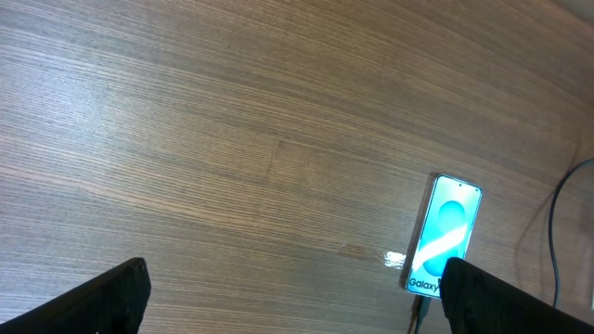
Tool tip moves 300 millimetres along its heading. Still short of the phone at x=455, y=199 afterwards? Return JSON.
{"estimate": false}
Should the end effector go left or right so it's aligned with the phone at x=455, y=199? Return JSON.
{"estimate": "right"}
